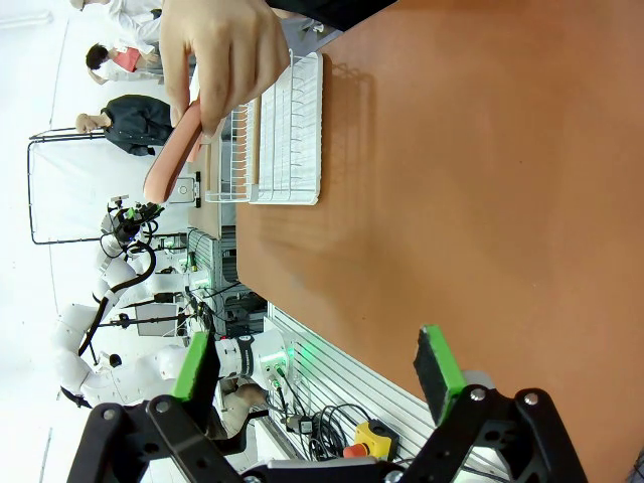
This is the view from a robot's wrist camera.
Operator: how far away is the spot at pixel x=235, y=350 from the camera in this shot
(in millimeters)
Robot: 1048
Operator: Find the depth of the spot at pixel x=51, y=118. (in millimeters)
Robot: 2726
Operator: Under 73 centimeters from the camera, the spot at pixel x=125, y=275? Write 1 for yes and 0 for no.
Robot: 0
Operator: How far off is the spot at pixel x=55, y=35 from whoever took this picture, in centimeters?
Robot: 261.7
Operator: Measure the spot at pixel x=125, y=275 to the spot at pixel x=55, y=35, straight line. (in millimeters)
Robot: 3558
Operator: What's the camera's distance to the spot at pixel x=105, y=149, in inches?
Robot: 111.7
